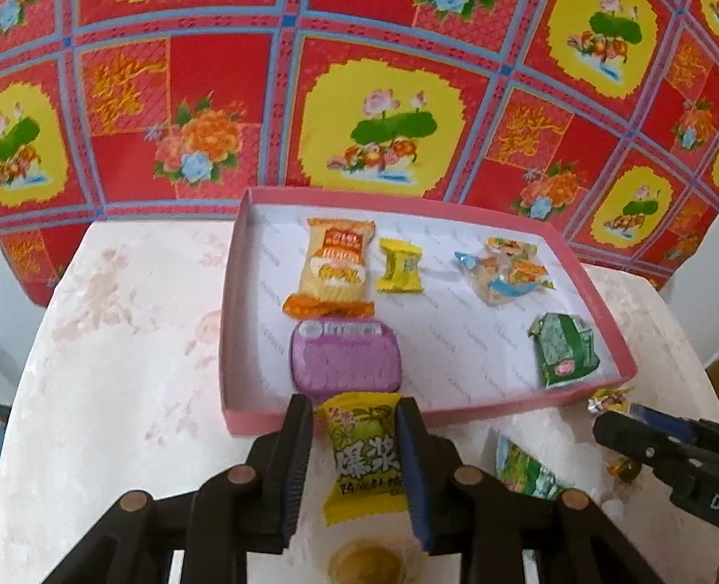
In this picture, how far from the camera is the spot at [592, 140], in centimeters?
Maybe 24.7 centimetres.

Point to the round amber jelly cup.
[368, 574]

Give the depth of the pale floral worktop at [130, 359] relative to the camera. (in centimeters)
17.0 centimetres or so.

